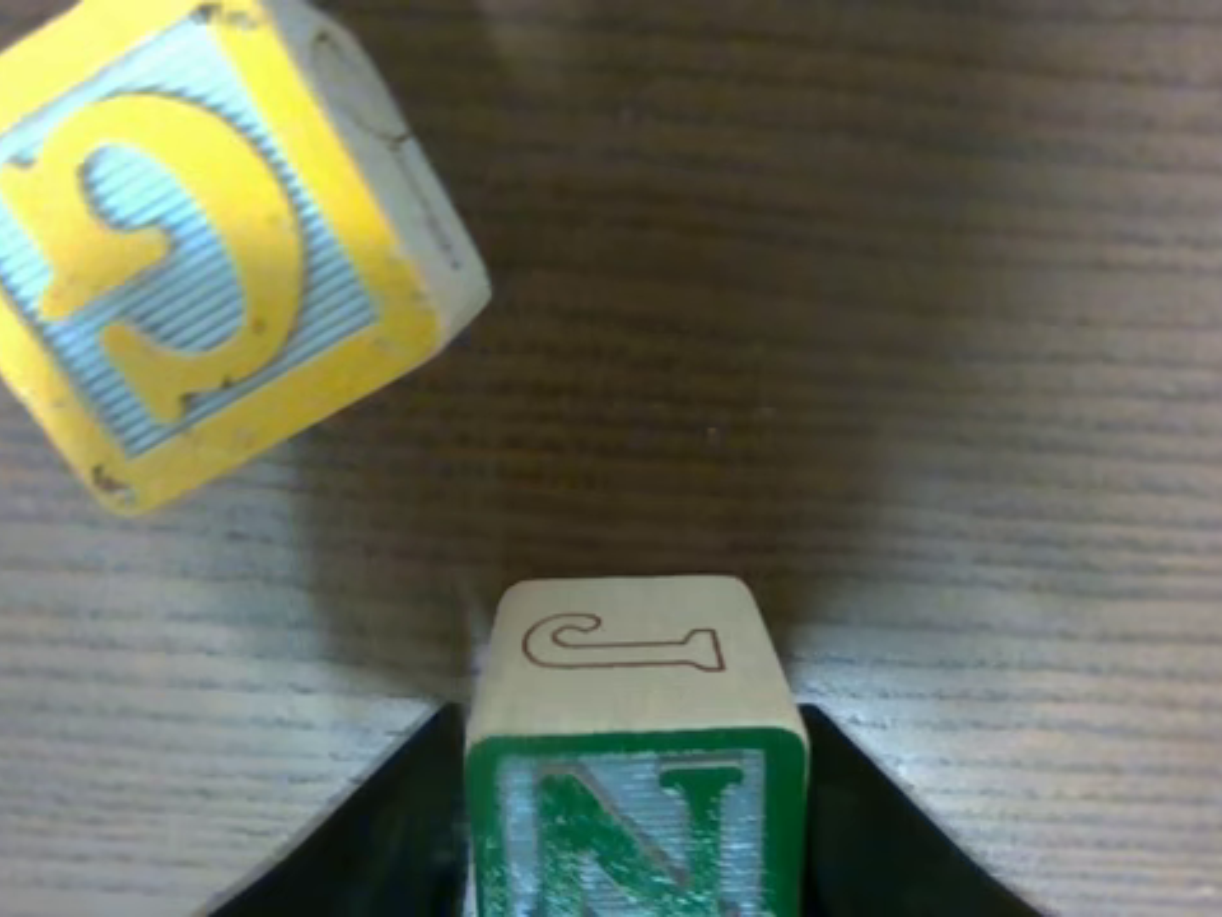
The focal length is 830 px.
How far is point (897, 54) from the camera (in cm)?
8.2
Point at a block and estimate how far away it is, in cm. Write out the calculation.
Location: (632, 729)
Endpoints: (469, 746), (805, 746)
Size in pixels = 805 - 469 = 336 px
Actual size ~ 2.9 cm
Depth = focal length * actual size / size in pixels = 830 * 2.9 / 336 = 7.2 cm
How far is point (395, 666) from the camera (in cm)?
10.1
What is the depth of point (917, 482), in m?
0.096
